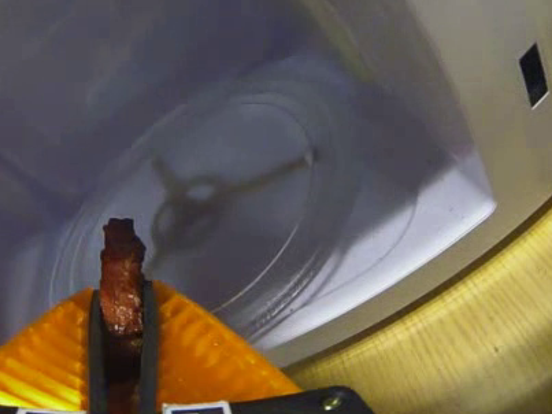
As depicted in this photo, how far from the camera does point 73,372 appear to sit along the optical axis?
92 millimetres

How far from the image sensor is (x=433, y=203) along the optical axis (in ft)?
0.62

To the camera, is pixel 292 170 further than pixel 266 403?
Yes

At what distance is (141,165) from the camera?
30.6 centimetres

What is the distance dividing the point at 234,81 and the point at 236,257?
0.14 metres

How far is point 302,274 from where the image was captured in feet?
0.68

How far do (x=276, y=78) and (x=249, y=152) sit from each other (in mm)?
62

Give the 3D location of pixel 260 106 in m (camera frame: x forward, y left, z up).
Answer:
(0.278, 0.008, 0.072)

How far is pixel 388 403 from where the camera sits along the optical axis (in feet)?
0.59

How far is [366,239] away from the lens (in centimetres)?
20.0

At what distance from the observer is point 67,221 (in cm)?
30.9

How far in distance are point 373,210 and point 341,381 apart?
0.306 feet

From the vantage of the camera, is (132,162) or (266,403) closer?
(266,403)

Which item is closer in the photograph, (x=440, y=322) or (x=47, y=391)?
(x=47, y=391)

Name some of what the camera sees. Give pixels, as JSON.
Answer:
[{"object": "light wooden tabletop", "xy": [548, 340]}, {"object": "glass turntable", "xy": [247, 204]}]

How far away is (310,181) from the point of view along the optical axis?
0.23 metres

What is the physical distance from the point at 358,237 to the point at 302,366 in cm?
7.9

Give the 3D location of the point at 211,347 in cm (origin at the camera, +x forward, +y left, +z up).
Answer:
(11.1, 1.4, -4.2)
